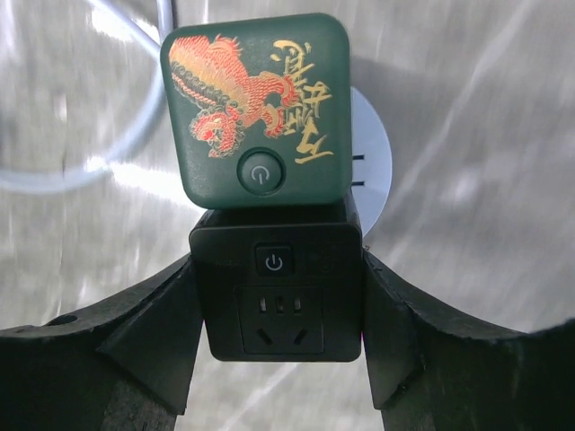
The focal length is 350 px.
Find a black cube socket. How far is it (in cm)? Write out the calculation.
Position in the image: (278, 269)
Opposite edges: (198, 294), (361, 277)
Apparent size = √((361 - 198)² + (294 - 277)²) = 164 px
Actual size ≈ 5.6 cm
Depth = focal length · actual size / apparent size = 350 · 5.6 / 164 = 12.0 cm
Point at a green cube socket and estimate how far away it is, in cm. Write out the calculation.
Position in the image: (258, 87)
Opposite edges: (252, 20), (266, 206)
Apparent size = √((266 - 252)² + (206 - 20)²) = 187 px
Actual size ≈ 5.1 cm
Depth = focal length · actual size / apparent size = 350 · 5.1 / 187 = 9.5 cm
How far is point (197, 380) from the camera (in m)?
0.258
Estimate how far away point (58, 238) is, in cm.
23.2
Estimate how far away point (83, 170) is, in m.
0.214
